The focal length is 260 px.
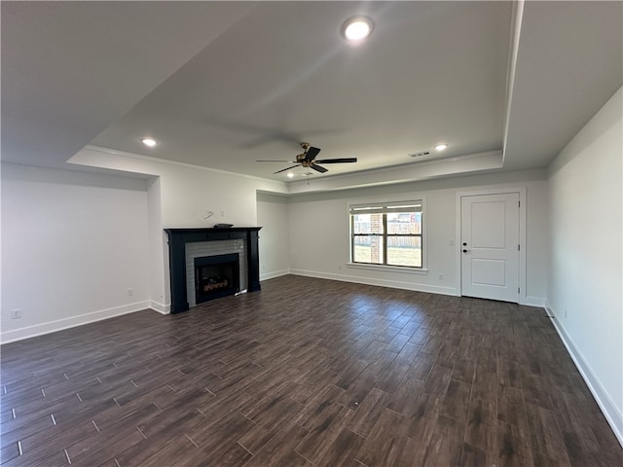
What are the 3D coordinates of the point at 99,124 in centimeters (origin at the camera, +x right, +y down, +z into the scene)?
(-188, -97, 229)

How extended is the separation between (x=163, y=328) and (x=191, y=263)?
139 centimetres

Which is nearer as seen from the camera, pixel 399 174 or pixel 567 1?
pixel 567 1

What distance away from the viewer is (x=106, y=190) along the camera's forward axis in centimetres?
443

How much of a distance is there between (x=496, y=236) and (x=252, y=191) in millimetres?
5181

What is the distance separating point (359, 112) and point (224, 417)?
3.12 metres

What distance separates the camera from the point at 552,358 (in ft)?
9.30

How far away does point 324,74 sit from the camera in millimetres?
2072

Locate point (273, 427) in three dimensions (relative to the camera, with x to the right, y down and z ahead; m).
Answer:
(-0.29, 1.46, 1.93)

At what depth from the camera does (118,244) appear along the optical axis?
15.0ft

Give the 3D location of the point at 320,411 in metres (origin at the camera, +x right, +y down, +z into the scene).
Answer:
(0.08, 1.45, 2.10)

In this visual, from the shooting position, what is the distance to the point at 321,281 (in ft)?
22.7

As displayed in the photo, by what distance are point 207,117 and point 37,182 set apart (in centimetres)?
306

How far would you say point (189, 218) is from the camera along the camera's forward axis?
499 cm

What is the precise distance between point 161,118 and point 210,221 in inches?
109

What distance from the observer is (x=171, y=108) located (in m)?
2.60

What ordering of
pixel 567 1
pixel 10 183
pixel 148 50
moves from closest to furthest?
pixel 567 1, pixel 148 50, pixel 10 183

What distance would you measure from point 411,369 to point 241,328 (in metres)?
2.37

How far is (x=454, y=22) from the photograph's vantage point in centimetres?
156

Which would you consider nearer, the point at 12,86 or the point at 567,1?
the point at 567,1

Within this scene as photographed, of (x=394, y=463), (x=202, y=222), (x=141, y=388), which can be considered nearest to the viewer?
(x=394, y=463)

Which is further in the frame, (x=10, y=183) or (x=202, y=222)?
(x=202, y=222)

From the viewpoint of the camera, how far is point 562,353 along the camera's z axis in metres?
2.93
